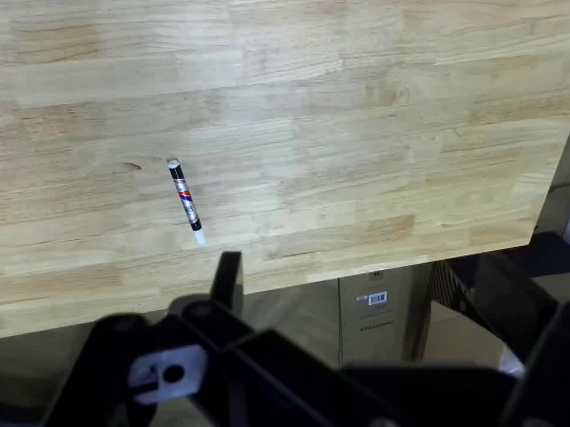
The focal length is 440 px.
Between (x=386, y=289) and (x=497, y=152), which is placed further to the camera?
(x=386, y=289)

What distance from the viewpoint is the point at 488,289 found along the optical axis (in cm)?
15.2

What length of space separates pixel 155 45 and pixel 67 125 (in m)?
0.153

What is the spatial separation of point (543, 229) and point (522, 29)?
5.653 ft

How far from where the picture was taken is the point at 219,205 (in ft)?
2.191

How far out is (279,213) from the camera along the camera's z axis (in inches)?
27.59

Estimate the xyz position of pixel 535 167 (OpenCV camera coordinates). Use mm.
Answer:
(437, -80, 765)

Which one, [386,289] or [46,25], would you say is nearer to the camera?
[46,25]

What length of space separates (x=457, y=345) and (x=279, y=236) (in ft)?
4.475

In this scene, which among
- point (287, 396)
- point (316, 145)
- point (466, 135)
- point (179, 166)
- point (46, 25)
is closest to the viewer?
point (287, 396)

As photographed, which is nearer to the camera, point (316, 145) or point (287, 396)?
point (287, 396)

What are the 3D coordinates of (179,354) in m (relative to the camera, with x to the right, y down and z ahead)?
(-0.027, 0.037, 0.112)

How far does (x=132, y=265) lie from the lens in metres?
0.694

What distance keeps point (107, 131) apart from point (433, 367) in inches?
22.04

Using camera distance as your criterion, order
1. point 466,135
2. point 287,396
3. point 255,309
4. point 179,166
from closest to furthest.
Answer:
1. point 287,396
2. point 179,166
3. point 466,135
4. point 255,309

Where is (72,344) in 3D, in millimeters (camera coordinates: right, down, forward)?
(-826, 510, 1684)

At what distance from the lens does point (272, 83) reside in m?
0.582

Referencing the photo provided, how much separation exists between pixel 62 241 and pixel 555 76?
0.785 m

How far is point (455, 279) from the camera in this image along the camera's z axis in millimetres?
1763

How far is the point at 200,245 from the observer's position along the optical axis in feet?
2.304

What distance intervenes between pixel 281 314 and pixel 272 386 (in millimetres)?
1797

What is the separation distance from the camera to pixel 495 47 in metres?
0.624

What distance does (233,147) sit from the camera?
2.033ft
